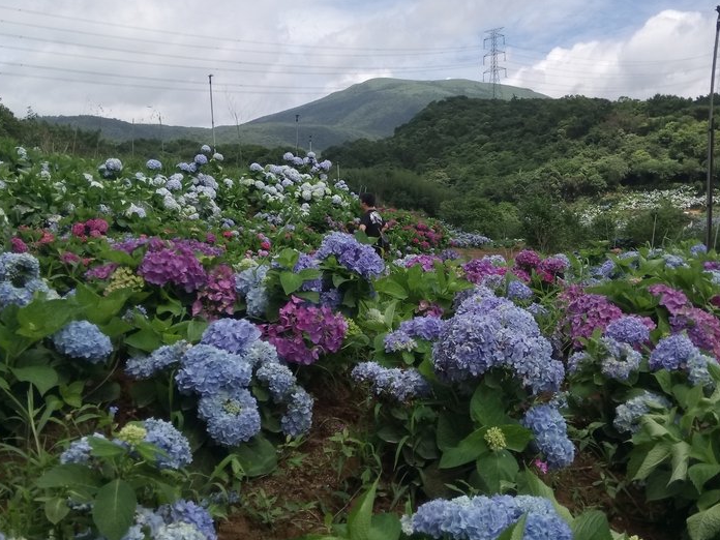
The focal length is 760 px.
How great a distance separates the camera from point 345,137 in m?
76.2

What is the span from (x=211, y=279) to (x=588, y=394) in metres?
1.49

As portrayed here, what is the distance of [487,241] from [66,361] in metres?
13.5

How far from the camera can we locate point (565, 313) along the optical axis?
330cm

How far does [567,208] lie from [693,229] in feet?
16.2

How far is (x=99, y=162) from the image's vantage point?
9.90 m

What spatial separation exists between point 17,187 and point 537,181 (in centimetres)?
2705

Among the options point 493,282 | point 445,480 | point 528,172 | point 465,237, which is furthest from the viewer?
point 528,172

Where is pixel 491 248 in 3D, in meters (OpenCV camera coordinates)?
(2.36, -0.38, 13.45)

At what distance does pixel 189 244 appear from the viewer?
3.44 m

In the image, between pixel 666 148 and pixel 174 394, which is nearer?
pixel 174 394

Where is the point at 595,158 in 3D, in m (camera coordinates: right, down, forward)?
(10.76, -5.08, 33.95)

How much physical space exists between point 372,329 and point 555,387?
2.86 ft

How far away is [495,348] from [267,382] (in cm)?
73

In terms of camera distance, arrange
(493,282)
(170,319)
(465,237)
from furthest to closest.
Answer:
1. (465,237)
2. (493,282)
3. (170,319)

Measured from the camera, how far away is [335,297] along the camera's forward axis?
2981 millimetres

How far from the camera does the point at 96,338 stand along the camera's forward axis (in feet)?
7.59

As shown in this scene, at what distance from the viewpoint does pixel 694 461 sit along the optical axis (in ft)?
7.61

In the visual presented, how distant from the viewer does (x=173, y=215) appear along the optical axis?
8.13 metres

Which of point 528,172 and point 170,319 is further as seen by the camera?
point 528,172

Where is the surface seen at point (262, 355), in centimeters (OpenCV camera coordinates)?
(-31, 27, 241)

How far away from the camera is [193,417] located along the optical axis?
226 cm

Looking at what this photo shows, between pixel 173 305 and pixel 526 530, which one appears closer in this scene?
pixel 526 530
